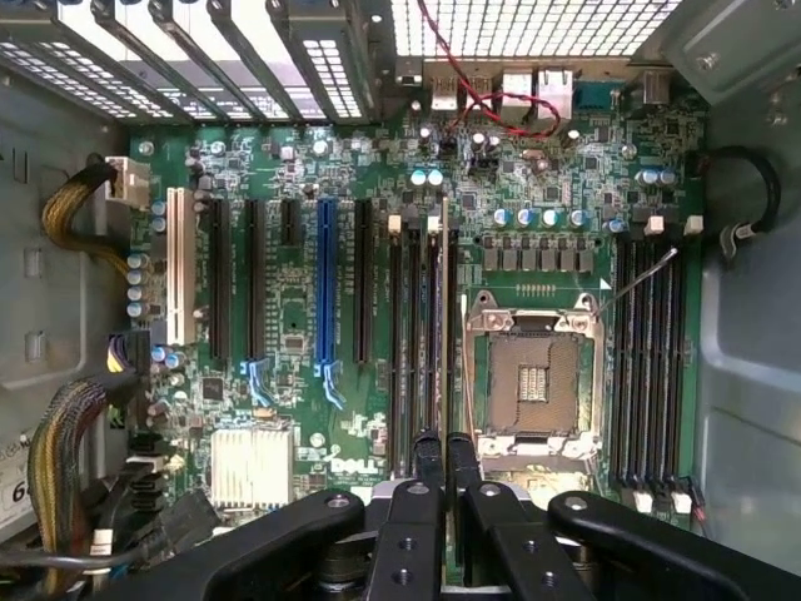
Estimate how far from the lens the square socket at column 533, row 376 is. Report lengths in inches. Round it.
11 inches
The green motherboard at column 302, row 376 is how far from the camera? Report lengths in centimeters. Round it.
28 centimeters
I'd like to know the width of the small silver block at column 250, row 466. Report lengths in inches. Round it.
2 inches
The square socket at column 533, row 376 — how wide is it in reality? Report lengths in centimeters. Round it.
5 centimeters
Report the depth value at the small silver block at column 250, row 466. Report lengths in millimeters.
275 millimeters
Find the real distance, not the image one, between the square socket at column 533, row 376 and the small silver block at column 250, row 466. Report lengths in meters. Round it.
0.17 meters
